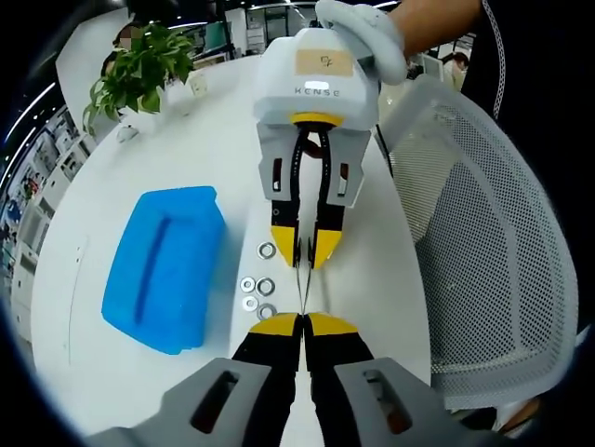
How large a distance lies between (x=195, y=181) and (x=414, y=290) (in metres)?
0.333

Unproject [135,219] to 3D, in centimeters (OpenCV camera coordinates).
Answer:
(-20.5, -0.7, 17.8)

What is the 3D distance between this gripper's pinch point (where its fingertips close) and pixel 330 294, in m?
0.069

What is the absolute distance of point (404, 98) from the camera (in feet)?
0.822

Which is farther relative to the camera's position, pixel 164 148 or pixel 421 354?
pixel 164 148

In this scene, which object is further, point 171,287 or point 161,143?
point 161,143

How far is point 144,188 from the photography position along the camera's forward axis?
277 millimetres

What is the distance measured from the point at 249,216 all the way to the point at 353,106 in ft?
0.613

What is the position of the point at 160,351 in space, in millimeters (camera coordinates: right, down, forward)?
(-111, 99, 100)

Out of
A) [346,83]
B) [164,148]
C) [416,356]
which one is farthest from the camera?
[164,148]

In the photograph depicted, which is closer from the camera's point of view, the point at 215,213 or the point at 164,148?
the point at 215,213

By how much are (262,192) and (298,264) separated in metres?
0.112

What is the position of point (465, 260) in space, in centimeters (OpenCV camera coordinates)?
(20.0, 4.4, 17.7)

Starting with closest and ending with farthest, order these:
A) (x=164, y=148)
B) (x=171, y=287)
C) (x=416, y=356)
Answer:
(x=416, y=356) < (x=171, y=287) < (x=164, y=148)

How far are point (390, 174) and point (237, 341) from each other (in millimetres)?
290

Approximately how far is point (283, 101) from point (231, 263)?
6.77 inches

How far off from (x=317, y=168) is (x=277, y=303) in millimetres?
191

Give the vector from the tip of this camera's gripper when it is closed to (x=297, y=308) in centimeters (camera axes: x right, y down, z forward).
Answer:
(-0.8, 2.0, 5.7)

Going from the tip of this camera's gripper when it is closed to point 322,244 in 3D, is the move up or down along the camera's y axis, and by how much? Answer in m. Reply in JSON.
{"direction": "up", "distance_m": 0.042}

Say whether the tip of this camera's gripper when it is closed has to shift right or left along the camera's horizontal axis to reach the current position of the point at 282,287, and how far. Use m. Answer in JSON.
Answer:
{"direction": "left", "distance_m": 0.023}

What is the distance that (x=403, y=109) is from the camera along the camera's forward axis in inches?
10.33

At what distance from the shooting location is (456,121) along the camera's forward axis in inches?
7.36

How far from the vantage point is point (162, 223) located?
0.225m

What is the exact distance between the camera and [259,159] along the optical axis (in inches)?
11.49

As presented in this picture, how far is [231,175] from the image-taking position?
0.902ft

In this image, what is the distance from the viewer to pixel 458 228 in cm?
19.5

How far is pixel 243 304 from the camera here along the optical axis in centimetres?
17.5
